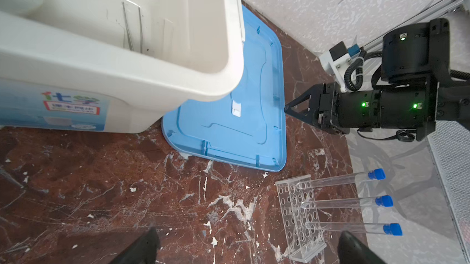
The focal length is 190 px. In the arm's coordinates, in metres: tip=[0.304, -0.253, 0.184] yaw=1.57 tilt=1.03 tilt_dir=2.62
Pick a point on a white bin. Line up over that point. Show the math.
White bin: at (65, 76)
Going straight down, the gripper lands at: (150, 228)
Error right in the picture ≈ -0.085 m
Error up in the picture ≈ 0.064 m
Picture right, in the arm's axes = (cos(yaw), sin(yaw)) = (cos(1.57), sin(1.57)) = (0.001, 1.000)
Picture up, in the arm's axes = (-sin(yaw), cos(yaw)) = (-1.000, 0.001)
Move = error right × picture right + error up × picture up = -0.085 × (0.001, 1.000) + 0.064 × (-1.000, 0.001) = (-0.064, -0.085) m
Target = tip + move = (0.304, -0.253) + (-0.064, -0.085) = (0.240, -0.338) m
Length of the move = √((-0.064)² + (-0.085)²) = 0.106 m
Lined up before the move (within 0.02 m)? 0.106 ≥ 0.02, so no
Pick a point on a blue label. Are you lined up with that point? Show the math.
Blue label: at (54, 106)
Going straight down, the gripper lands at: (150, 228)
Error right in the picture ≈ -0.096 m
Error up in the picture ≈ 0.077 m
Picture right, in the arm's axes = (cos(yaw), sin(yaw)) = (cos(1.57), sin(1.57)) = (0.001, 1.000)
Picture up, in the arm's axes = (-sin(yaw), cos(yaw)) = (-1.000, 0.001)
Move = error right × picture right + error up × picture up = -0.096 × (0.001, 1.000) + 0.077 × (-1.000, 0.001) = (-0.077, -0.096) m
Target = tip + move = (0.304, -0.253) + (-0.077, -0.096) = (0.227, -0.349) m
Length of the move = √((-0.077)² + (-0.096)²) = 0.123 m
Lined up (within 0.02 m)? 0.123 ≥ 0.02, so no
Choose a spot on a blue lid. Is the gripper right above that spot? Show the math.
Blue lid: at (232, 130)
Going straight down, the gripper lands at: (150, 228)
Error right in the picture ≈ 0.105 m
Error up in the picture ≈ 0.141 m
Picture right, in the arm's axes = (cos(yaw), sin(yaw)) = (cos(1.57), sin(1.57)) = (0.001, 1.000)
Picture up, in the arm's axes = (-sin(yaw), cos(yaw)) = (-1.000, 0.001)
Move = error right × picture right + error up × picture up = 0.105 × (0.001, 1.000) + 0.141 × (-1.000, 0.001) = (-0.141, 0.105) m
Target = tip + move = (0.304, -0.253) + (-0.141, 0.105) = (0.163, -0.148) m
Length of the move = √((-0.141)² + 0.105²) = 0.176 m
Lined up (within 0.02 m)? 0.176 ≥ 0.02, so no
